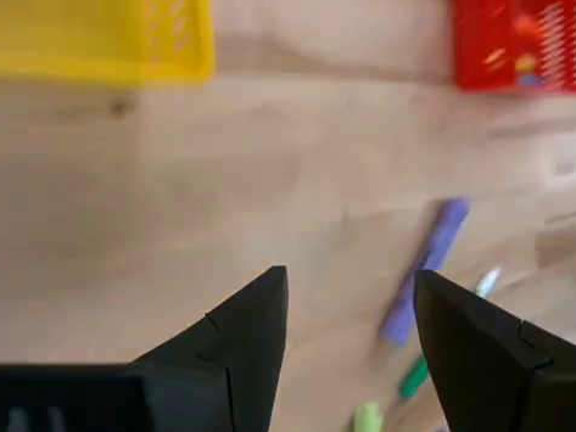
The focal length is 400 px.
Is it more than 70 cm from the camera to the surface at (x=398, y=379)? no
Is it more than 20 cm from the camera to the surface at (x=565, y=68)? yes
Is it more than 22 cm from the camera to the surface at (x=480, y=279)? yes
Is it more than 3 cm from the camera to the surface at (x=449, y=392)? yes
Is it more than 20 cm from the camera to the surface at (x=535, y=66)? yes
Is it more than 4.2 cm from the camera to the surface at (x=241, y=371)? yes
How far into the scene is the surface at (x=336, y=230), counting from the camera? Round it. 25 cm
